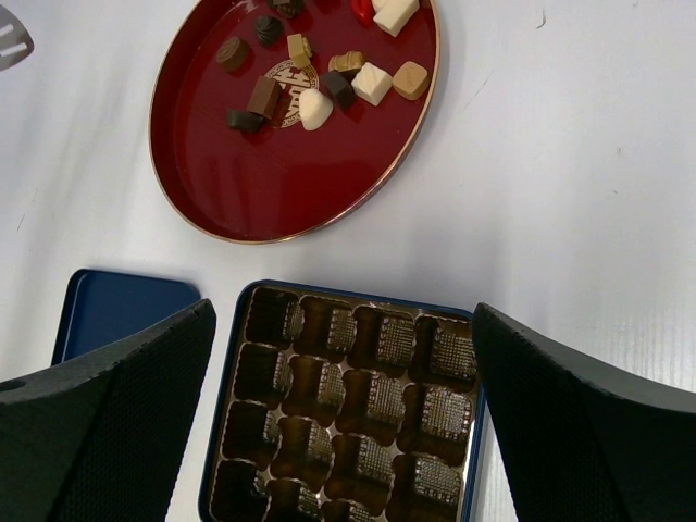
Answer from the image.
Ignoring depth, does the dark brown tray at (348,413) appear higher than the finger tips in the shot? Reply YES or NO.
NO

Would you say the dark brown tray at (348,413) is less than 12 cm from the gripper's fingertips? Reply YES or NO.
NO

